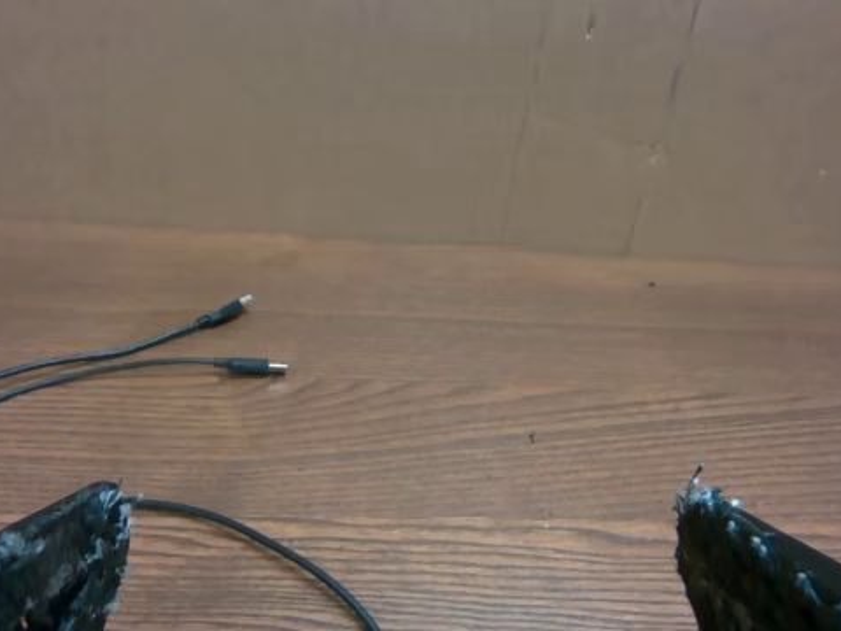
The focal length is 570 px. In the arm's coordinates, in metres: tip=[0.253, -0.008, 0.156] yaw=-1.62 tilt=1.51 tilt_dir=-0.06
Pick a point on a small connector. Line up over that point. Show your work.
Small connector: at (240, 365)
Going straight down, the gripper lands: below the picture
Error right in the picture ≈ -0.103 m
Error up in the picture ≈ 0.263 m
Picture right, in the arm's axes = (cos(yaw), sin(yaw)) = (cos(-1.62), sin(-1.62)) = (-0.049, -0.999)
Picture up, in the arm's axes = (-sin(yaw), cos(yaw)) = (0.999, -0.049)
Move = error right * picture right + error up * picture up = -0.103 * (-0.049, -0.999) + 0.263 * (0.999, -0.049) = (0.268, 0.090) m
Goal = tip + move = (0.253, -0.008) + (0.268, 0.090) = (0.521, 0.082) m
Length of the move = sqrt(0.268^2 + 0.090^2) = 0.283 m
Lined up to begin with (within 0.02 m)? 0.283 >= 0.02, so no
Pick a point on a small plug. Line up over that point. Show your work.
Small plug: at (228, 312)
Going straight down, the gripper lands: below the picture
Error right in the picture ≈ -0.129 m
Error up in the picture ≈ 0.330 m
Picture right, in the arm's axes = (cos(yaw), sin(yaw)) = (cos(-1.62), sin(-1.62)) = (-0.049, -0.999)
Picture up, in the arm's axes = (-sin(yaw), cos(yaw)) = (0.999, -0.049)
Move = error right * picture right + error up * picture up = -0.129 * (-0.049, -0.999) + 0.330 * (0.999, -0.049) = (0.336, 0.113) m
Goal = tip + move = (0.253, -0.008) + (0.336, 0.113) = (0.589, 0.105) m
Length of the move = sqrt(0.336^2 + 0.113^2) = 0.354 m
Lined up to begin with (within 0.02 m)? 0.354 >= 0.02, so no
